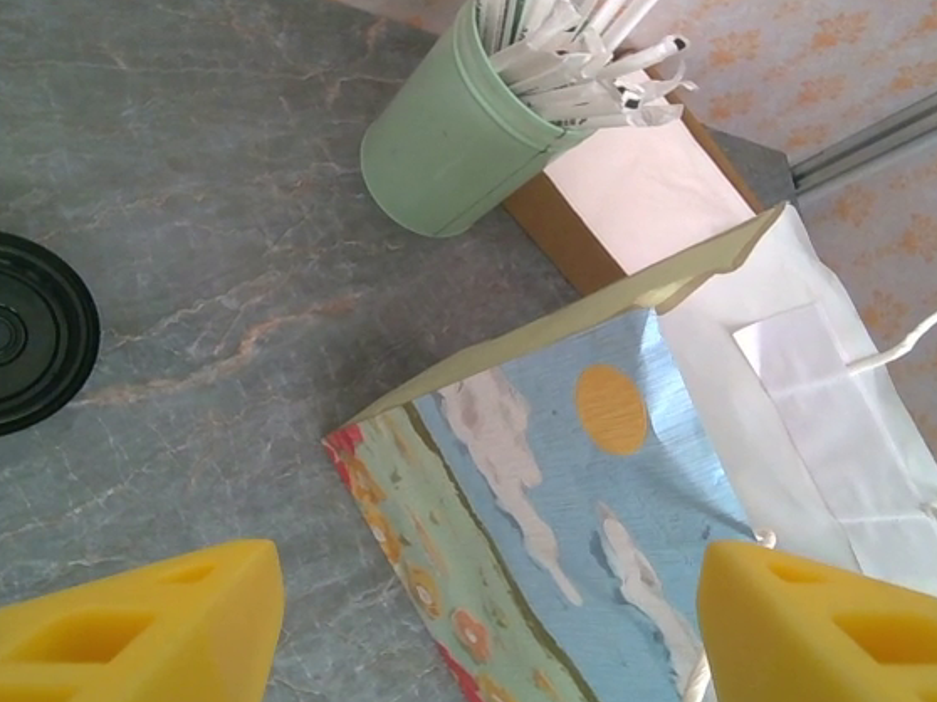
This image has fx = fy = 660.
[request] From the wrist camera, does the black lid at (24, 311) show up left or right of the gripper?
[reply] left
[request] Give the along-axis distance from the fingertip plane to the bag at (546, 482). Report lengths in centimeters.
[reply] 12.9
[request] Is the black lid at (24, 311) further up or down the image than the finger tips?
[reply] up
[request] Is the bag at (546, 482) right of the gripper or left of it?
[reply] right
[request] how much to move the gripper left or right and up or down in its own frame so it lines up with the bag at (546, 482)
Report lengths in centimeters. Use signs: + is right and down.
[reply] 2.2, 8.9
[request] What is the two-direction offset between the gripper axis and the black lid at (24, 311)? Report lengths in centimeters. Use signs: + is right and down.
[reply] -21.6, 5.4
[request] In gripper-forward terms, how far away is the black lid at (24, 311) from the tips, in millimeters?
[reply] 204
